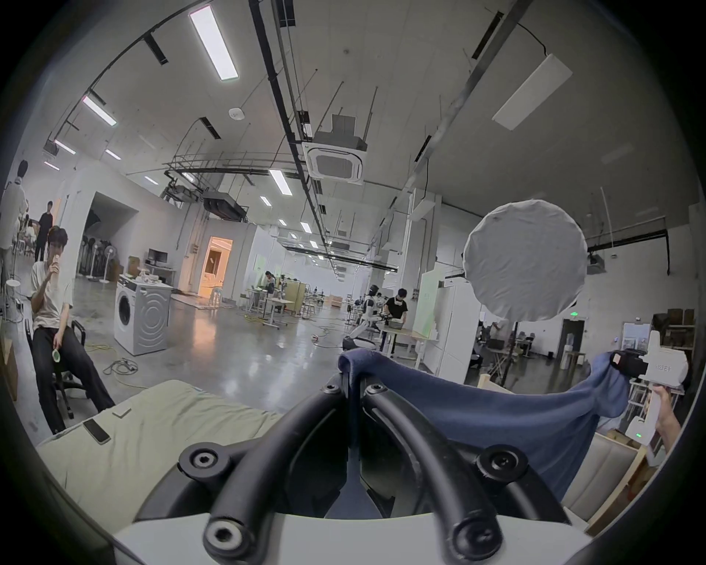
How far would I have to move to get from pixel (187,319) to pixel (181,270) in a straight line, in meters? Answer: 3.153 meters
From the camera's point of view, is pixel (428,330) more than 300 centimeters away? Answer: Yes
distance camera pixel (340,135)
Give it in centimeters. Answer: 273.2 centimeters
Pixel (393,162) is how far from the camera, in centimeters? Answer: 492.9 centimeters
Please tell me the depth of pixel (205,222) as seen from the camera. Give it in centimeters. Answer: 640.3 centimeters
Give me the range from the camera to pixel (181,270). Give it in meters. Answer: 5.544 meters
